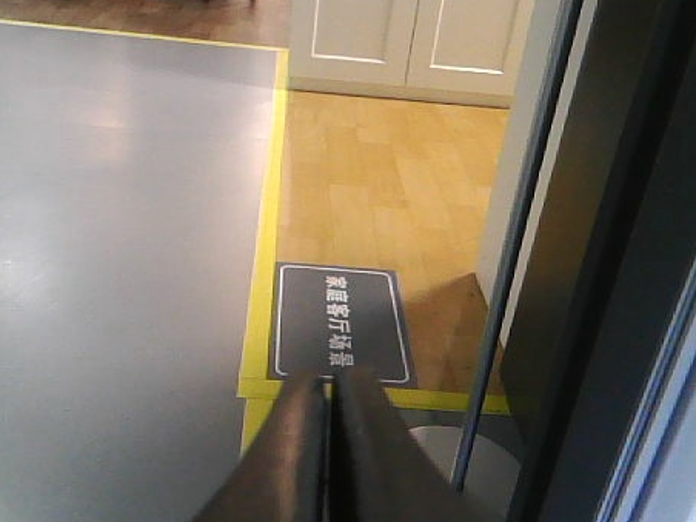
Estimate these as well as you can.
> is the point at (139, 451) behind the point at (208, 142) depth-wise
no
> How far from the camera would you say the point at (277, 99) is?
3.05 metres
> Please tell me the depth of the point at (242, 444) as seen from the camera.
1.39 metres
> Next, the distance between the point at (148, 453) and the point at (650, 451).
1.06 metres
> depth from camera for the point at (650, 451)
0.46 metres
> Is the point at (148, 453) less than 0.98 metres from the camera?
no
